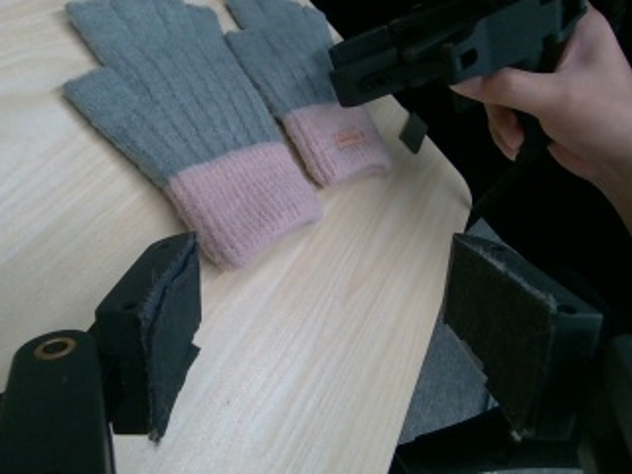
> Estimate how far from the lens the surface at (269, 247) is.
230 mm
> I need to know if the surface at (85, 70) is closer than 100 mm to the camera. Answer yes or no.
No
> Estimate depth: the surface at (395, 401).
243 mm
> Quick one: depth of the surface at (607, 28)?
239 mm
